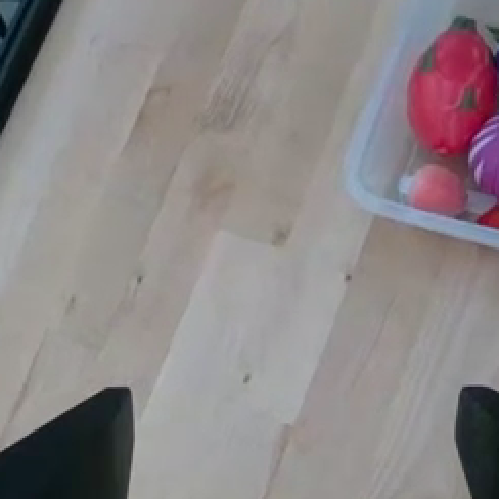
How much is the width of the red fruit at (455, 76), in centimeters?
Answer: 4.7 cm.
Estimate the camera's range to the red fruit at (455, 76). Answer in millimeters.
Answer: 347 mm.
